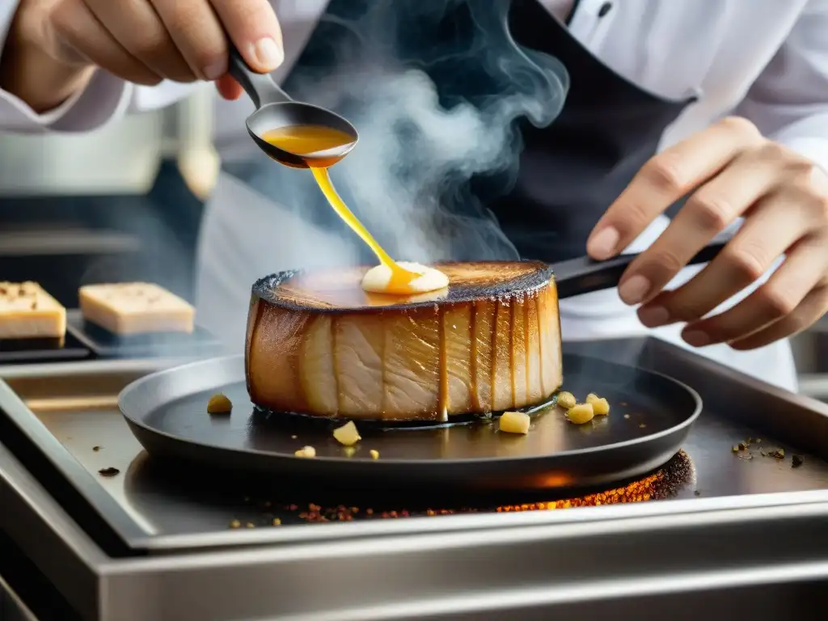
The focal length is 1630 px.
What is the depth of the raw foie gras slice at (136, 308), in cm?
92.0
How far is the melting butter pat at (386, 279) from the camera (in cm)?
67.4
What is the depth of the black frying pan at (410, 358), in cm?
62.6
